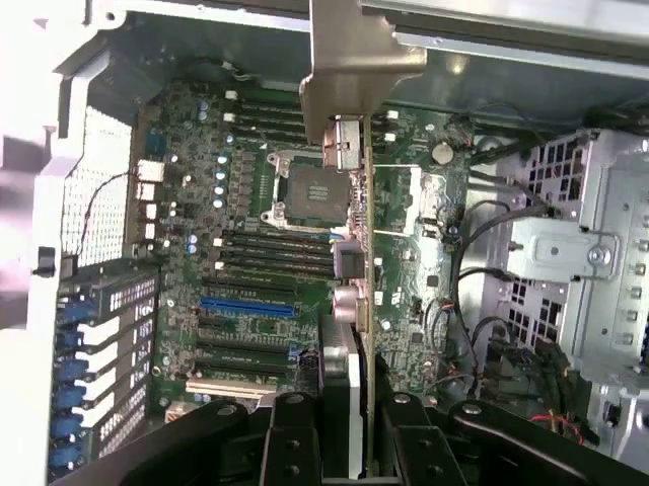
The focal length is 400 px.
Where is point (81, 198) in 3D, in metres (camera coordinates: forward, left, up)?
(0.259, 0.158, 0.032)

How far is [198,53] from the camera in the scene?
29.9 centimetres

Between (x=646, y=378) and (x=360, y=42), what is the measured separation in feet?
1.159

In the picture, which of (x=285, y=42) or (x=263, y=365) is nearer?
(x=285, y=42)

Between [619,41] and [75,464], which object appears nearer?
[619,41]

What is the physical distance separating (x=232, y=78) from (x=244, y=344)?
24.9 cm

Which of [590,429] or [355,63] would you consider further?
[590,429]

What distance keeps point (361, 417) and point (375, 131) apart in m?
0.307

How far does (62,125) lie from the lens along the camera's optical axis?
0.241 metres

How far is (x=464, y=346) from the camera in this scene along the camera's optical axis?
1.308ft

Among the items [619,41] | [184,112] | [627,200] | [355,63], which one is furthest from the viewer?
[184,112]

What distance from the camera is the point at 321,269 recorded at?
15.15 inches

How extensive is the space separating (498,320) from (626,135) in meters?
0.198

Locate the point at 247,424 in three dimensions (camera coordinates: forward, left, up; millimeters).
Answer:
(99, 19, -44)

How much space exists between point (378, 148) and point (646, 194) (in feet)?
0.715

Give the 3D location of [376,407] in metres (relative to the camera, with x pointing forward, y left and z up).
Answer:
(0.113, -0.015, -0.046)

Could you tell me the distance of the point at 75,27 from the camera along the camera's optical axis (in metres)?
0.225

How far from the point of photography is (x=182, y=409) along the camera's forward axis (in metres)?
0.376

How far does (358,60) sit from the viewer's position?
8.7 cm

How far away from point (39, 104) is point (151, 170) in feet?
0.503

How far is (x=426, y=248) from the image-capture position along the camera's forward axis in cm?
38.8

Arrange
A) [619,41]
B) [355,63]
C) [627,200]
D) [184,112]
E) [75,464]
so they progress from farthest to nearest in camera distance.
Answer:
[184,112] > [627,200] > [75,464] > [619,41] > [355,63]

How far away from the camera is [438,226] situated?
0.384 metres
